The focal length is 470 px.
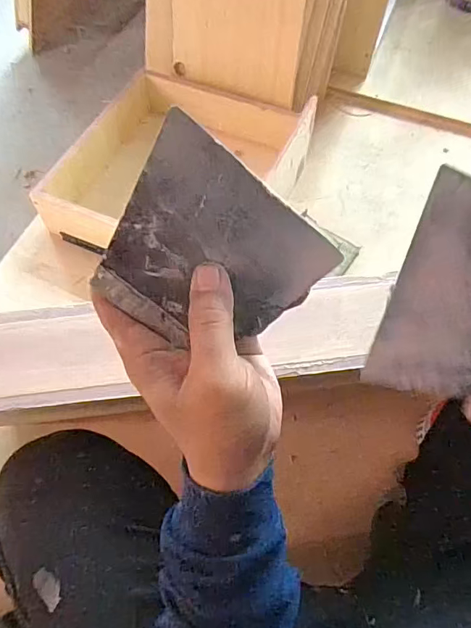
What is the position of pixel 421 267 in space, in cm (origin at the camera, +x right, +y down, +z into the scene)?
(9.6, -2.4, 24.3)

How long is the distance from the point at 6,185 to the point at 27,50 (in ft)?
1.55

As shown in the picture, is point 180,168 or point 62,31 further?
point 62,31

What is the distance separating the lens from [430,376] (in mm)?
249

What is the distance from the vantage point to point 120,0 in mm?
1358

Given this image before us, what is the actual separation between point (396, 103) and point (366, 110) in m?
0.09

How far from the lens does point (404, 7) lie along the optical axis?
142.9 centimetres

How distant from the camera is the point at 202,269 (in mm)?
253

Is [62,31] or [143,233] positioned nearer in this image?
[143,233]

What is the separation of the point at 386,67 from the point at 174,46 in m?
0.59

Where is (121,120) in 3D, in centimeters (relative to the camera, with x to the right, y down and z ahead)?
(-27.7, -46.8, 114.0)

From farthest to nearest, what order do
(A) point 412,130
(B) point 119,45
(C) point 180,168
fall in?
(B) point 119,45 > (A) point 412,130 > (C) point 180,168

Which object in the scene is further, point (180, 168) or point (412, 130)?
point (412, 130)

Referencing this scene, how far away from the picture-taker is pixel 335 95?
1260mm

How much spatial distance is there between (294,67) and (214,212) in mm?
954

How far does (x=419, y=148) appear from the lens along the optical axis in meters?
1.20

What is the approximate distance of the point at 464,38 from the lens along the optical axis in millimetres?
1385

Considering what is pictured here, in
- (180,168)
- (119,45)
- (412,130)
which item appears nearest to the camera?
(180,168)

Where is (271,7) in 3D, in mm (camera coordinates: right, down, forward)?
(75, -641, 985)

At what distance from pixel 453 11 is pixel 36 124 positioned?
4.246 feet

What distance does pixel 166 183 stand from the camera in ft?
0.78

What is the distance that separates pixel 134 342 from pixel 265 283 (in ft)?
0.26

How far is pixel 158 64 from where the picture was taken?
117.0cm
